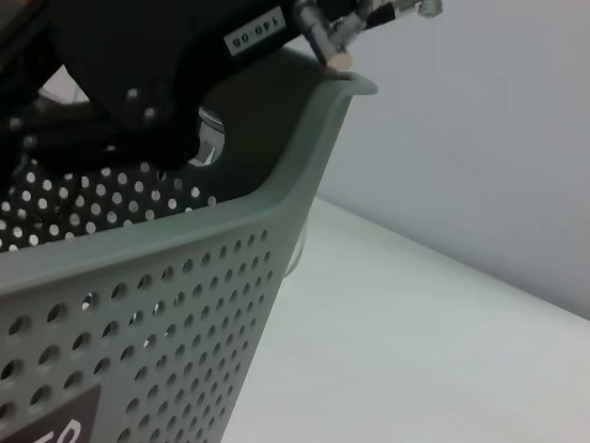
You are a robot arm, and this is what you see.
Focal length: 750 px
Query: What's the length of the vector from the surface at (x=286, y=173) to the surface at (x=147, y=327)?
A: 32 millimeters
B: 69 millimeters
Result: B
Query: Checking: how far is the surface at (x=378, y=62) from my camera right now?
A: 1774 millimeters
B: 830 millimeters
Result: B
Query: Compute the norm of the vector from the surface at (x=423, y=423) to the surface at (x=272, y=128).
A: 52 millimeters
B: 85 millimeters
C: 226 millimeters
D: 139 millimeters
Result: C
Query: Which is the far one, the surface at (x=279, y=167) or the surface at (x=380, y=68)?
A: the surface at (x=279, y=167)
B: the surface at (x=380, y=68)
Result: B
Query: Check whether the distance from the camera to the surface at (x=286, y=173) is below 100 millimeters.
A: Yes
B: No
Result: B
